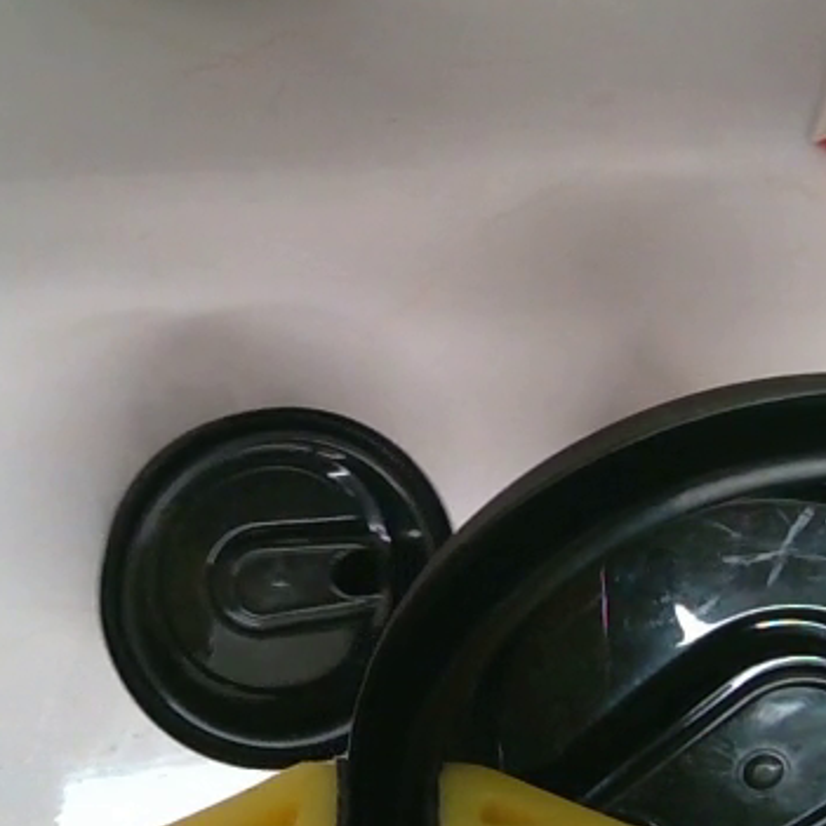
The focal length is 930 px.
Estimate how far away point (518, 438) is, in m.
0.298
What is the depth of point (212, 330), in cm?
27.7
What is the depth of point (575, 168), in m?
0.298
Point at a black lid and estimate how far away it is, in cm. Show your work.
Pixel: (271, 537)
Edge pixels: (176, 738), (336, 415)
Apparent size = sqrt((336 - 176)**2 + (738 - 415)**2) = 360 px
Physical size ~ 8.8 cm
Distance from the camera = focal length * physical size / apparent size = 930 * 8.8 / 360 = 22.7 cm
